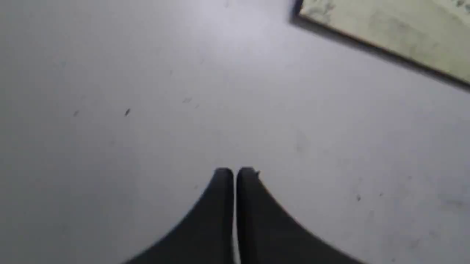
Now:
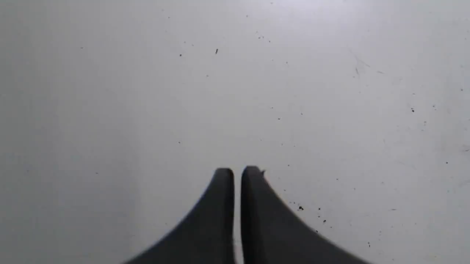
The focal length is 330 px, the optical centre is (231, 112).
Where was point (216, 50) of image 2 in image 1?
[125, 115]
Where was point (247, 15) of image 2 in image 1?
[170, 74]
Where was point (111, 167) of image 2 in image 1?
out of view
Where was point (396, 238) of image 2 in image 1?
out of view
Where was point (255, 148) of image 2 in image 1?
hidden
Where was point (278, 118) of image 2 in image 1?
hidden
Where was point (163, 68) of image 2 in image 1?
[46, 133]
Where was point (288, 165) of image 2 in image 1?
out of view
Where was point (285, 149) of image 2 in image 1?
hidden
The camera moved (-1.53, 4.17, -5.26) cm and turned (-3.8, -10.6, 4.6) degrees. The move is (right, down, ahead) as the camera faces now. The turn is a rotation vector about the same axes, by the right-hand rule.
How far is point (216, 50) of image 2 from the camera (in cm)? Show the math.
Match in image 1: (125, 115)
Lens distortion: small
With the camera's turn undone = (125, 115) rotated by (3.8, 10.6, -4.6) degrees = (189, 99)
Shift in y = 99 - 50 = 49 px
Pixels from centre = 99 - 112 = -13 px
Depth = (focal length × move down - pixels from centre × move ahead) / shift = (330 × 4.17 - (-13) × (-5.26)) / 49 = (1376.1 - 68.38) / 49 = 1307.72 / 49 = 26.7 cm
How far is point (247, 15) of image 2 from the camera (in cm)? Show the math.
Match in image 1: (170, 74)
Lens distortion: small
With the camera's turn undone = (170, 74) rotated by (3.8, 10.6, -4.6) degrees = (228, 55)
Shift in y = 55 - 15 = 40 px
Pixels from centre = 55 - 112 = -57 px
Depth = (focal length × move down - pixels from centre × move ahead) / shift = (330 × 4.17 - (-57) × (-5.26)) / 40 = (1376.1 - 299.82) / 40 = 1076.28 / 40 = 26.9 cm
